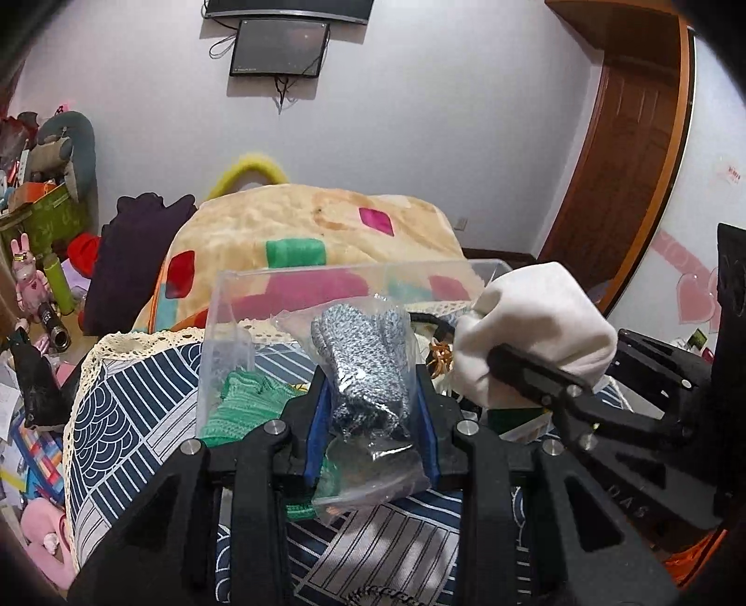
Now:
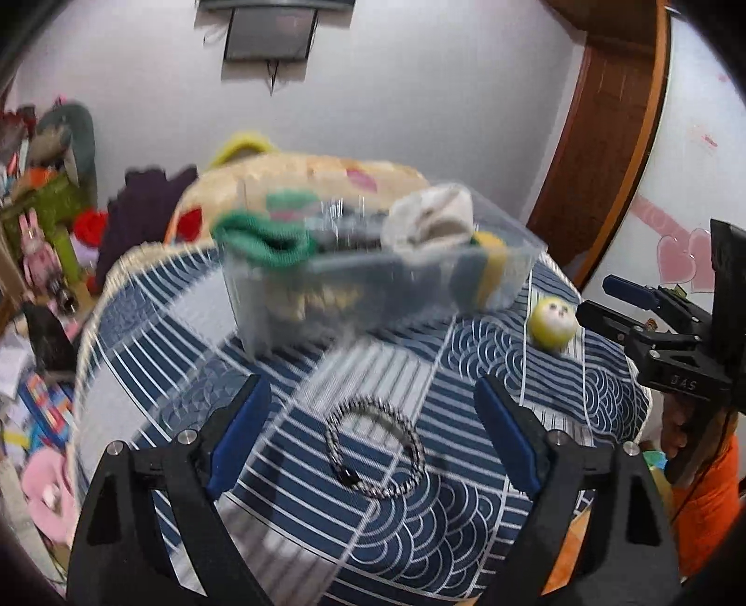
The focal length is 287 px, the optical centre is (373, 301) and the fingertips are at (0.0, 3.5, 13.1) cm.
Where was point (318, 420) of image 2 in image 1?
[333, 598]
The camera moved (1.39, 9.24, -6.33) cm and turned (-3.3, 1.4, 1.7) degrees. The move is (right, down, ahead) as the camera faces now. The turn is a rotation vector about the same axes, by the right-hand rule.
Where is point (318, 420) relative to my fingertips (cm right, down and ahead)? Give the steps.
Same point in image 1: (333, 598)
Lens distortion: too large to triangulate
Estimated depth: about 16.4 cm
Right of the camera: about -3.4 cm
Down from the camera: about 7.4 cm
Offset = (right, down, depth) - fingertips = (-3.4, 7.4, 16.4) - (0.0, 3.5, 13.1) = (-3.4, 3.9, 3.3) cm
Between the fingers? no
